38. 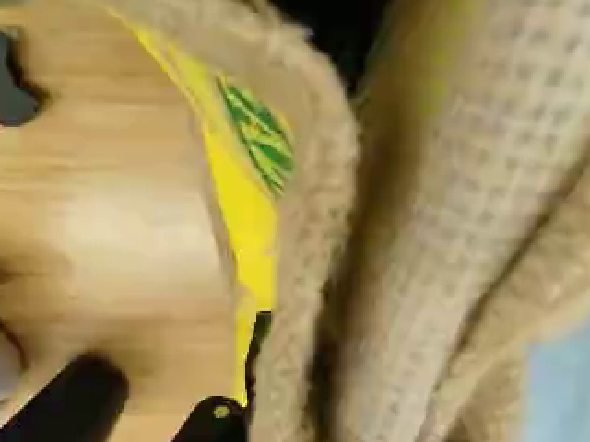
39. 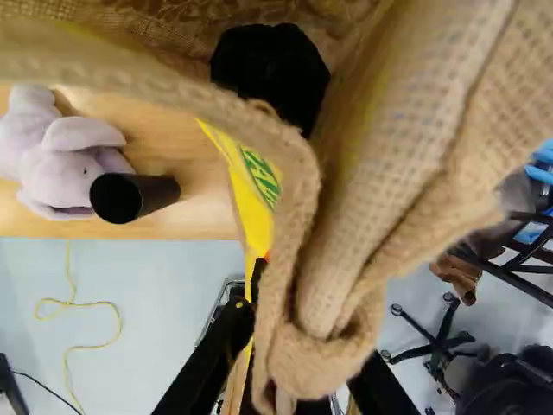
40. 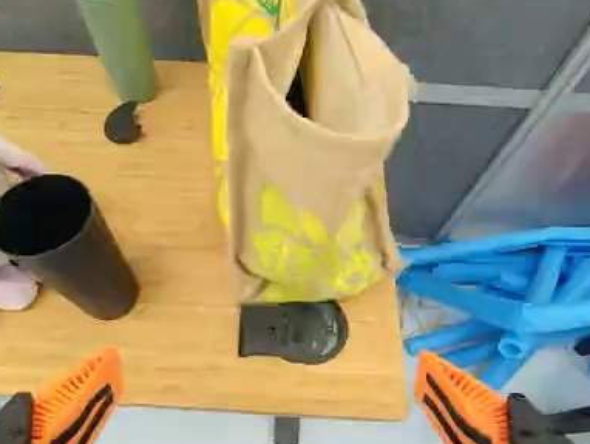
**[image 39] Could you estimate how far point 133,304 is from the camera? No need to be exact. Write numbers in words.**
Fifty-one inches.

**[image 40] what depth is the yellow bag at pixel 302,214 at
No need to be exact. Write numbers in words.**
Eleven inches.

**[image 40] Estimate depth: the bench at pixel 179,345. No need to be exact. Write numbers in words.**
Sixteen inches.

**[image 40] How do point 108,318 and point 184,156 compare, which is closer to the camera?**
Point 108,318.

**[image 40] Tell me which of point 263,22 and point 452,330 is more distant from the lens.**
Point 452,330.

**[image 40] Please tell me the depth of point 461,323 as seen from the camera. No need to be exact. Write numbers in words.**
Forty-four inches.

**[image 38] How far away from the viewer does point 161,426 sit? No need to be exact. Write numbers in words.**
Eighteen inches.

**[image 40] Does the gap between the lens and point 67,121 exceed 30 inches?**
No.

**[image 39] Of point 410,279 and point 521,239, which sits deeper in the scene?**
Point 410,279.

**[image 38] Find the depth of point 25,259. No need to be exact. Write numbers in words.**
Seventeen inches.

